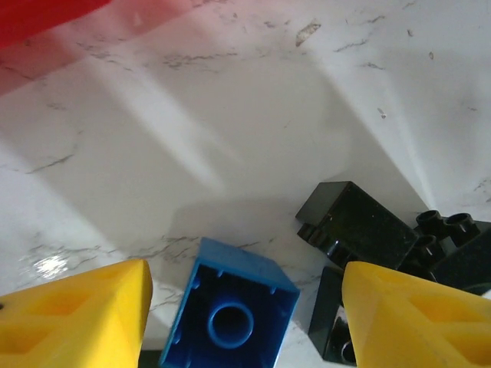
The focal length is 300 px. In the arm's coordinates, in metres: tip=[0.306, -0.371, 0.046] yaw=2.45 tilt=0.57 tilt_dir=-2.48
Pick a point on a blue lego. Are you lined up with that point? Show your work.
Blue lego: at (239, 299)
Where the gripper would land: (247, 276)
Offset right in the image ≈ -0.003 m
Offset up in the image ≈ -0.005 m
Image right, in the arm's axes = (cos(yaw), sin(yaw)) = (cos(2.45), sin(2.45)) = (-0.770, 0.638)
Image up, in the arm's axes = (-sin(yaw), cos(yaw)) = (-0.638, -0.770)
Move = offset right * image right + offset up * image up = -0.003 * (-0.770, 0.638) + (-0.005) * (-0.638, -0.770) = (0.005, 0.002) m
New position = tip + move = (0.306, -0.371) + (0.005, 0.002) = (0.311, -0.369) m
Distance to move = sqrt(0.005^2 + 0.002^2) = 0.005 m
Lined up (within 0.02 m)? 0.005 < 0.02, so yes
